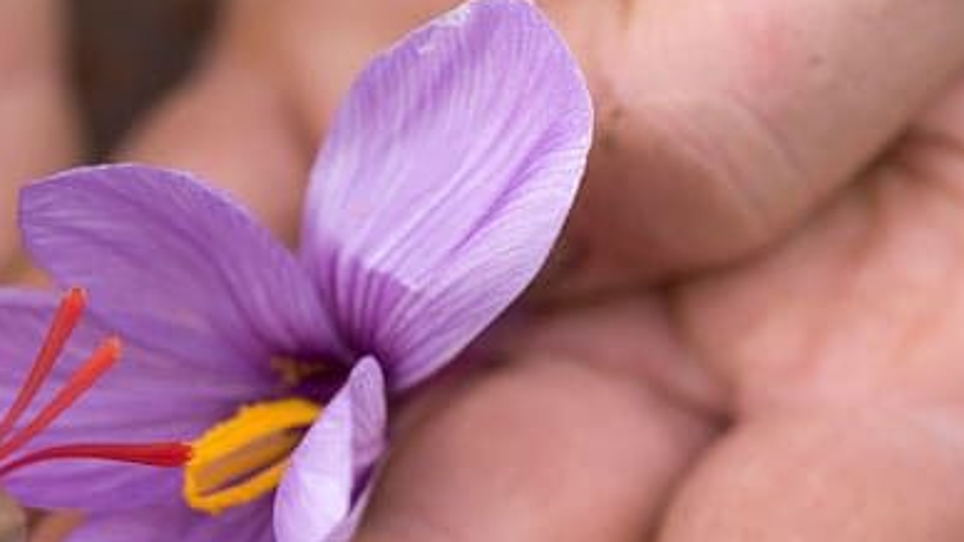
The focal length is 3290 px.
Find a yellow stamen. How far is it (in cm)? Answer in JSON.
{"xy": [244, 453], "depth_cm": 23.7}
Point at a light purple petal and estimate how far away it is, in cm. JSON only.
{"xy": [448, 180], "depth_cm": 22.6}
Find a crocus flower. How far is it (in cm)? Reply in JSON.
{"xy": [267, 339], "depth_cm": 24.1}
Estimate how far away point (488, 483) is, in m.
0.242
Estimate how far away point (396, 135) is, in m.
0.229
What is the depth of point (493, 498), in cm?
24.1
